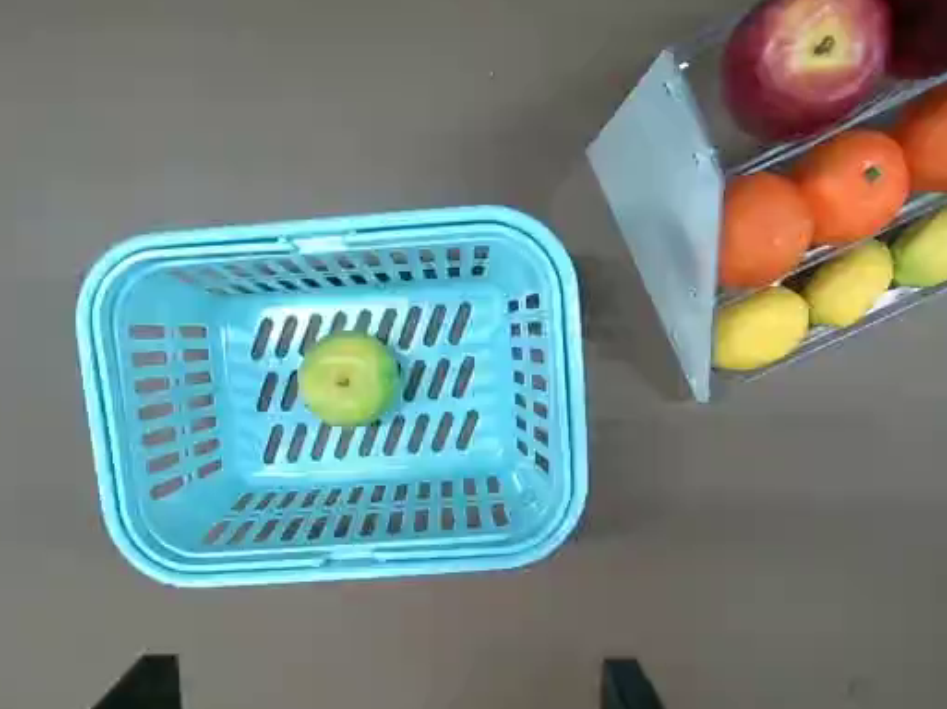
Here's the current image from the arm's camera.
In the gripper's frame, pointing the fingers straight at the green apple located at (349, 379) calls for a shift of 65 mm left and 43 mm up.
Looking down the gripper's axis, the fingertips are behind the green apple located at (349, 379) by 420 mm.
